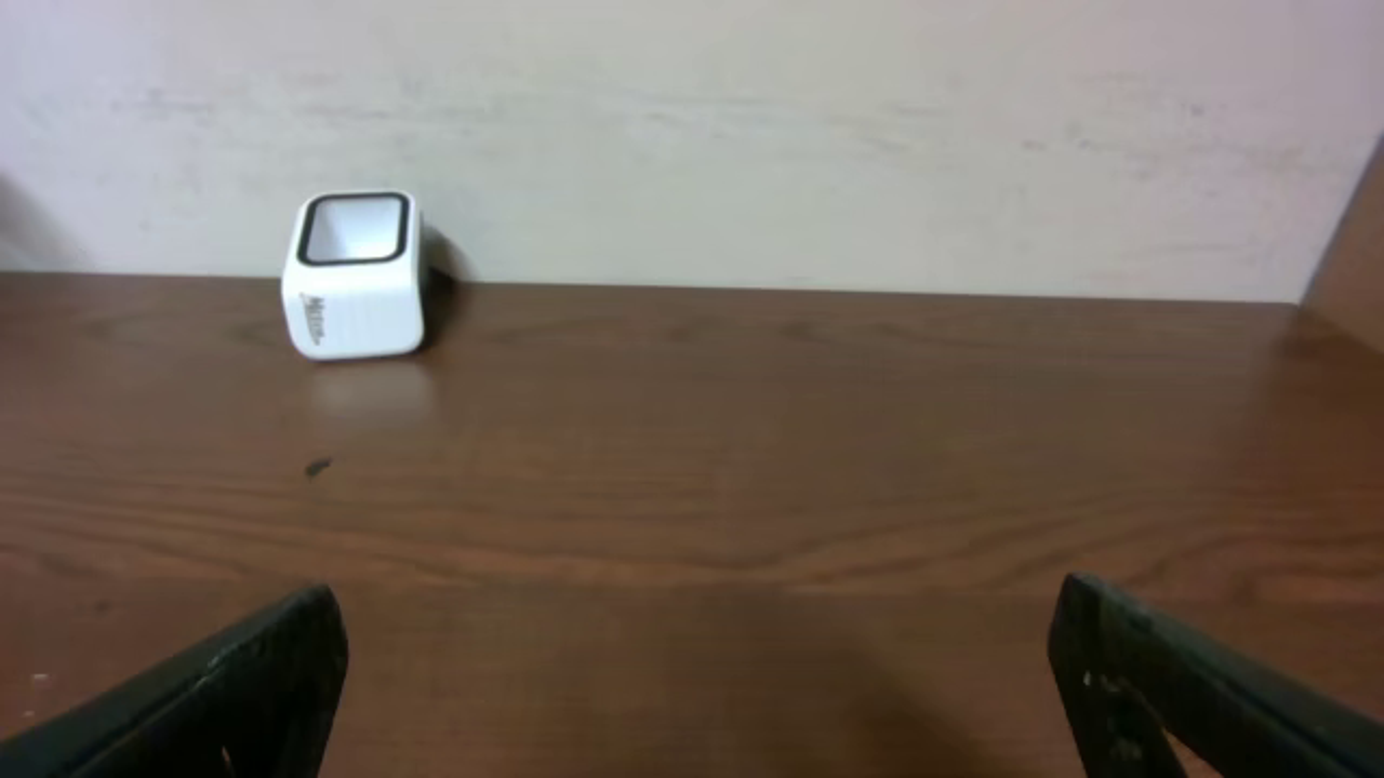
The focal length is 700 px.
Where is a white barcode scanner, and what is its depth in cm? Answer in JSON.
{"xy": [353, 269], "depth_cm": 46.9}
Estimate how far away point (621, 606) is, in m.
0.31
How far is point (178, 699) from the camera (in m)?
0.07
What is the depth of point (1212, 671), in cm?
6.7
